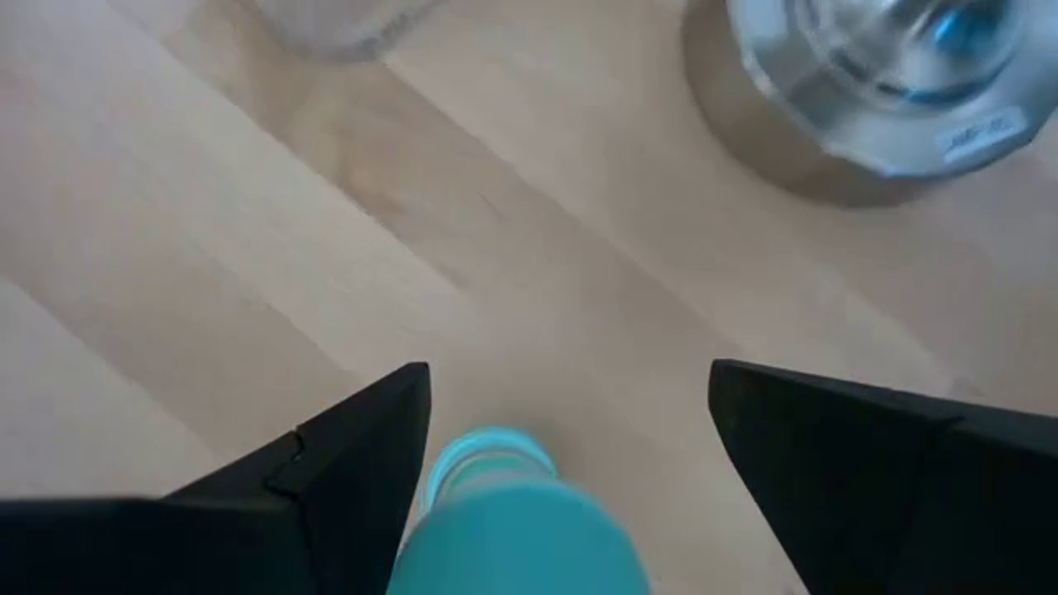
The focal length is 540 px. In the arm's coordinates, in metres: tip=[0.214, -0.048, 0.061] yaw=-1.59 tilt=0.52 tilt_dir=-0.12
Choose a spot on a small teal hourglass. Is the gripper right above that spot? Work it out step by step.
Small teal hourglass: pixel (493, 495)
Where the gripper would land: (545, 383)
Gap right in the image ≈ -0.018 m
Gap up in the image ≈ -0.016 m
Image right, in the arm's axes = (cos(yaw), sin(yaw)) = (cos(-1.59), sin(-1.59)) = (-0.019, -1.000)
Image up, in the arm's axes = (-sin(yaw), cos(yaw)) = (1.000, -0.019)
Move = gap right × image right + gap up × image up = -0.018 × (-0.019, -1.000) + (-0.016) × (1.000, -0.019) = (-0.016, 0.018) m
New position = tip + move = (0.214, -0.048) + (-0.016, 0.018) = (0.198, -0.030) m
Distance to move = √((-0.016)² + 0.018²) = 0.024 m
Lined up (within 0.02 m)? 0.024 ≥ 0.02, so no
